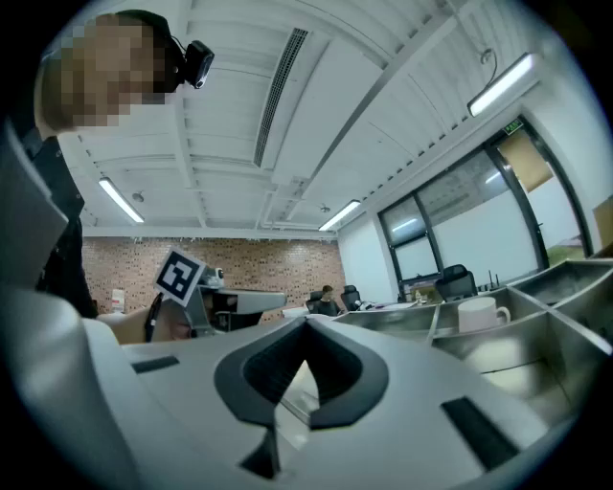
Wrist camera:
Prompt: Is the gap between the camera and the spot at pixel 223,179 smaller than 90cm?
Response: no

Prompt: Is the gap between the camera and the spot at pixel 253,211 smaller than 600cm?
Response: yes

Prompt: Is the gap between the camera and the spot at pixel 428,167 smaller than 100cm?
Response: no

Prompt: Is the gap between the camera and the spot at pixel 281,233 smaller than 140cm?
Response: no

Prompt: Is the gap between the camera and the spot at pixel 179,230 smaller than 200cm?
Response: no

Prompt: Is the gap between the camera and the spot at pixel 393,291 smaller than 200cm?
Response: no

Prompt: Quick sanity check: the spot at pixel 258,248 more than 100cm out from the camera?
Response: yes

